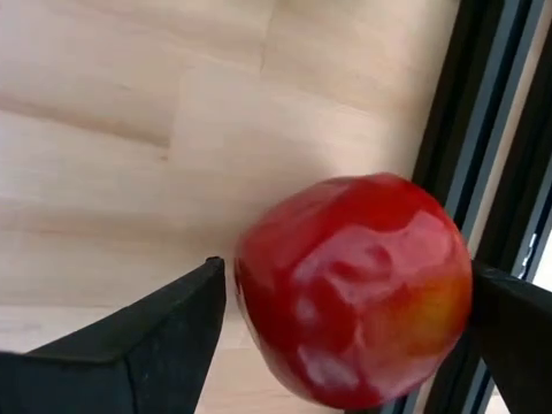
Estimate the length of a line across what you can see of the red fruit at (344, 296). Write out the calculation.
Actual size ≈ 5.6 cm
Edges: (257, 340), (461, 238)
Apparent size = √((461 - 257)² + (340 - 238)²) = 228 px
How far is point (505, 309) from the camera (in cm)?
8.5
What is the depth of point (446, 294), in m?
0.086
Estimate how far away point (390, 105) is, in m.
0.132
